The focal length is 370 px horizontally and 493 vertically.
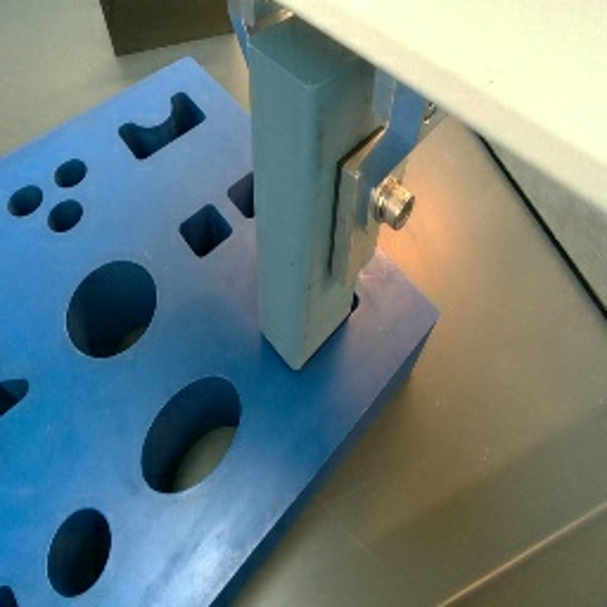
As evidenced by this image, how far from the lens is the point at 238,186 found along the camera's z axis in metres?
0.23

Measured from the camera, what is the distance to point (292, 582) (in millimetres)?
181

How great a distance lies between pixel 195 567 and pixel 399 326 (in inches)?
4.76

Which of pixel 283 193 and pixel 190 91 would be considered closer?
pixel 283 193

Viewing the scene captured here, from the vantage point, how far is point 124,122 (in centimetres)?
24.2

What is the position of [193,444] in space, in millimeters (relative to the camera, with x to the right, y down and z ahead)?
(-56, 57, 203)

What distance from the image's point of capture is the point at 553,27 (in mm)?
68

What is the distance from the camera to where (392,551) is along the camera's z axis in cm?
18.9

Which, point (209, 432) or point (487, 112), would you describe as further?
point (209, 432)

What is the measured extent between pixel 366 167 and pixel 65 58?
37.2 cm

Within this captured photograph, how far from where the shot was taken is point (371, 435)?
0.21 metres

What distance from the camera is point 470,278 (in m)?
0.26

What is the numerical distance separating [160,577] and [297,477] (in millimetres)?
58

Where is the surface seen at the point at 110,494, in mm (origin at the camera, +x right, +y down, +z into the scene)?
(-75, 57, 148)

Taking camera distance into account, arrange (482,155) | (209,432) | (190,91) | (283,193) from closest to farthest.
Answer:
(283,193), (209,432), (190,91), (482,155)

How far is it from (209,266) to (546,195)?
259mm

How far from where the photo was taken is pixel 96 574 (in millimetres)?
164

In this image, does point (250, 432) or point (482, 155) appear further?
point (482, 155)

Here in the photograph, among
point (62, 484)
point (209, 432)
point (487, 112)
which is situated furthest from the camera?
point (209, 432)

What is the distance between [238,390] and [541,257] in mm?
241

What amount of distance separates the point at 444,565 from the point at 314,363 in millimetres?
104

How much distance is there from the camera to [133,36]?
1.155 feet

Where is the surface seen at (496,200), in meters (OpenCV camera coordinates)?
(0.161, -0.064, 0.296)
